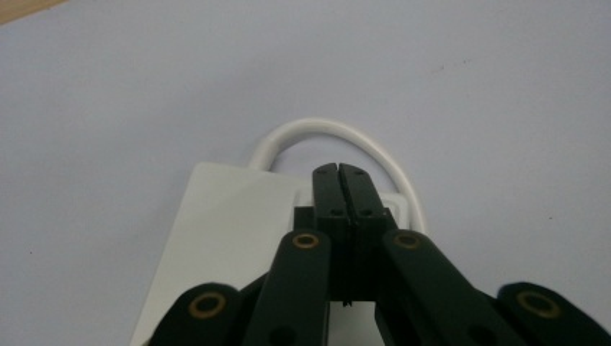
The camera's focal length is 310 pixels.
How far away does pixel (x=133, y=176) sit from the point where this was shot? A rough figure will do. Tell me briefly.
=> About 146mm from the camera.
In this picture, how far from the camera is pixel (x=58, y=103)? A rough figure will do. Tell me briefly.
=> Somewhere near 164mm.
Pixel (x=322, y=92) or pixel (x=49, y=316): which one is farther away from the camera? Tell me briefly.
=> Pixel (x=322, y=92) is the more distant one.
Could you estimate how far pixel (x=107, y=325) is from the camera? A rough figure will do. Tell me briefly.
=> Roughly 120mm.
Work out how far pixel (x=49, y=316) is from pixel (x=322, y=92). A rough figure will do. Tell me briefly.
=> The distance is about 154mm.
